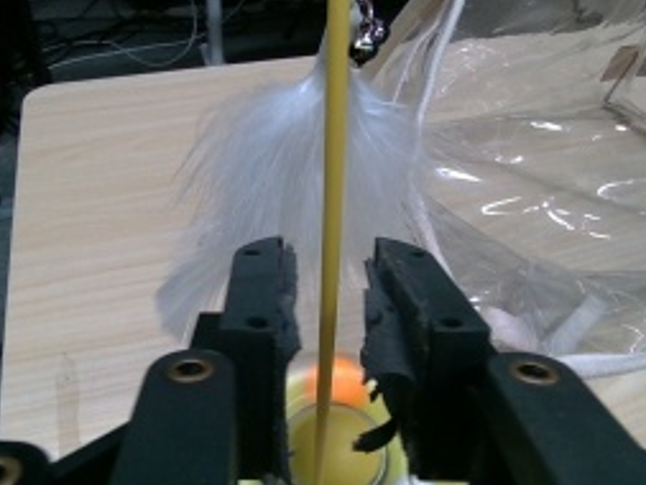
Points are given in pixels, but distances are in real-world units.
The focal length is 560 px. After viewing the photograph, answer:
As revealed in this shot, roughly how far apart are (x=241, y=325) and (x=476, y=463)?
1.49 inches

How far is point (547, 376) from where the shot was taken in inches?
2.86

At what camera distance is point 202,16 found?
2.022 m

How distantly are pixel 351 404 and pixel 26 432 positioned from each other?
0.151 meters

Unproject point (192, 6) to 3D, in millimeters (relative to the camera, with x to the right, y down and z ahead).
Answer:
(-472, -852, 1987)

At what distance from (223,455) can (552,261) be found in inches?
12.72

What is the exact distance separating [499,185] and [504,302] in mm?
113

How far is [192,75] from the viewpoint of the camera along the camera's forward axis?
48.3 cm

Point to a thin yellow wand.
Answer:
(333,105)

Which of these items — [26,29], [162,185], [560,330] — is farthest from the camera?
[26,29]

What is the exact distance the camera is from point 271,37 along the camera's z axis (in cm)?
203.0

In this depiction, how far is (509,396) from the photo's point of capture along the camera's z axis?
6.7 cm

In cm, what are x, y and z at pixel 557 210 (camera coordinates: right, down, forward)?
(15.4, -2.1, 37.9)

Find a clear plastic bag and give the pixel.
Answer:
(611, 167)

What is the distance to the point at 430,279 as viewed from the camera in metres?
0.093

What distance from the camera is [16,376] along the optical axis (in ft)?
0.841

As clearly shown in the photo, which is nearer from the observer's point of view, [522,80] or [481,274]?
[481,274]

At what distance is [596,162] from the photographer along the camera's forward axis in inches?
16.58

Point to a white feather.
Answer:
(277, 167)

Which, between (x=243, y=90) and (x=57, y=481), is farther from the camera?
(x=243, y=90)
